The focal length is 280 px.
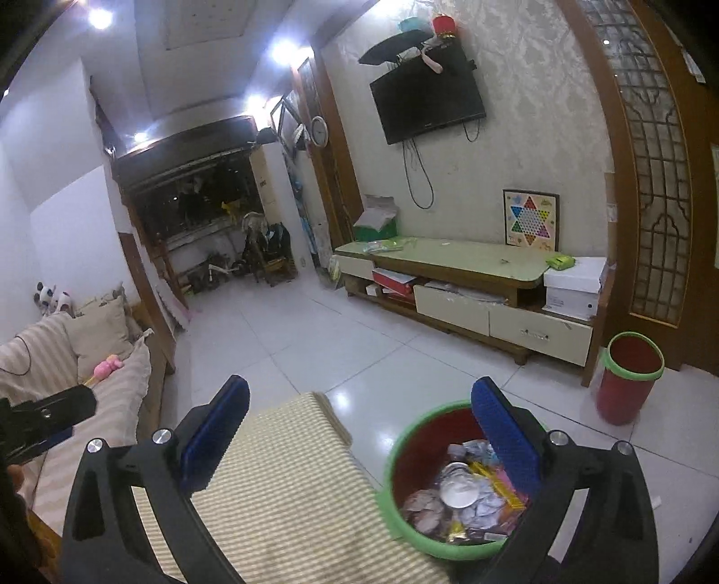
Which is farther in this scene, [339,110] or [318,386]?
[339,110]

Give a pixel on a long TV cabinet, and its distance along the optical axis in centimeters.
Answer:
(458,279), 120.4 centimeters

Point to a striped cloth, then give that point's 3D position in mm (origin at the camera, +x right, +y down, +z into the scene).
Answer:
[287,494], at (-106, 280, 324)

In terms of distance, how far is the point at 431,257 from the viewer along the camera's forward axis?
1380 millimetres

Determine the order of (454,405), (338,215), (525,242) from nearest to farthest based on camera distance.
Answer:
(454,405)
(525,242)
(338,215)

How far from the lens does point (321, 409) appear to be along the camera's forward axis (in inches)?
20.08

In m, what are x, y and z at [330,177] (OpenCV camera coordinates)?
(-0.279, -1.160, 2.373)

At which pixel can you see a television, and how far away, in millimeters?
[427, 103], 1213 millimeters

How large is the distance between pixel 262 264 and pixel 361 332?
1.894 meters

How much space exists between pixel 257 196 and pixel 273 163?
1216 millimetres

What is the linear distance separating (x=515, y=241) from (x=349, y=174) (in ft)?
4.870

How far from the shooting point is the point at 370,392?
3.815 feet

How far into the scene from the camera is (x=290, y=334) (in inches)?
73.95

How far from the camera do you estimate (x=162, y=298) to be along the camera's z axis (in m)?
2.315

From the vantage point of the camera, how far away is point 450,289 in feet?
4.207

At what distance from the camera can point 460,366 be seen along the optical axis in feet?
3.803

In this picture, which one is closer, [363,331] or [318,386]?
[318,386]

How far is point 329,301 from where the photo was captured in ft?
7.486

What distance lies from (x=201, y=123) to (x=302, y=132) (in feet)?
5.366

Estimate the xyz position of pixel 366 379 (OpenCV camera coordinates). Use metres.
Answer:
(0.026, 0.357, 1.253)
